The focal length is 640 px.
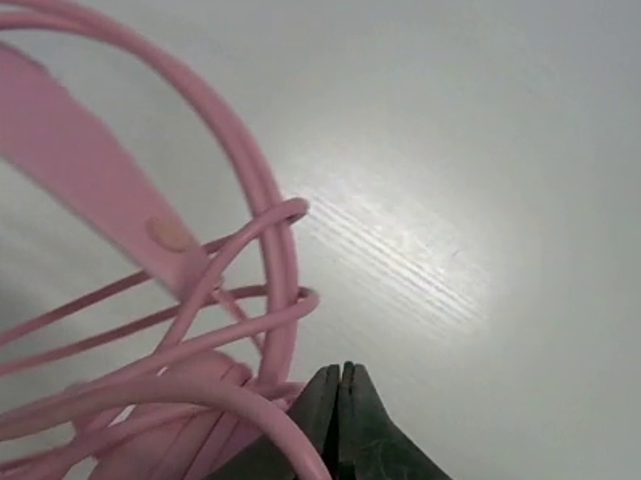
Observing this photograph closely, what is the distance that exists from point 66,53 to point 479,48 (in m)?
0.25

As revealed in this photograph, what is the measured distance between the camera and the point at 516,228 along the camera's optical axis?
413mm

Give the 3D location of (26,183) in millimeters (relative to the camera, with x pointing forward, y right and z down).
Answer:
(349, -155, -29)

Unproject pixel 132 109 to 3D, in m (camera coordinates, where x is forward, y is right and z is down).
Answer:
(0.367, -0.104, -0.071)

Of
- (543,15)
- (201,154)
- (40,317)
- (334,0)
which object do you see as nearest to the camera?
(40,317)

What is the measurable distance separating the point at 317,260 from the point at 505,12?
21.4 cm

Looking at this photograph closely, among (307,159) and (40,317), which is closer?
(40,317)

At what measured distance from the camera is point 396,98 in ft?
1.33

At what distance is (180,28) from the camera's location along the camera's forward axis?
14.91 inches

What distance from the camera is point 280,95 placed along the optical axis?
387 millimetres

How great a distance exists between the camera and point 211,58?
0.38 meters

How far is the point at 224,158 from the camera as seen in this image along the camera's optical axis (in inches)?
14.77

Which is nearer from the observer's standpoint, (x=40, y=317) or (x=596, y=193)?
(x=40, y=317)

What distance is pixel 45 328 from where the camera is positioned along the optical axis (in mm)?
342

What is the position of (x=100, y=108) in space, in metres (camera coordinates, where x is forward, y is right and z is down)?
(0.363, -0.120, -0.071)

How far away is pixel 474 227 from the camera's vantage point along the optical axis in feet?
1.33

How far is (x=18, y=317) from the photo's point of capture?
0.34 m

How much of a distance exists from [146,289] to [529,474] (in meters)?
0.27

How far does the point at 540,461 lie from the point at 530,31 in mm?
289

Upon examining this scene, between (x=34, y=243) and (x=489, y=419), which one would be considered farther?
(x=489, y=419)

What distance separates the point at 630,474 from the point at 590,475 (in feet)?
0.11

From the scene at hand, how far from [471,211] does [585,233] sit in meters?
0.09

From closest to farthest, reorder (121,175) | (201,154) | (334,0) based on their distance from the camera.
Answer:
(121,175)
(201,154)
(334,0)
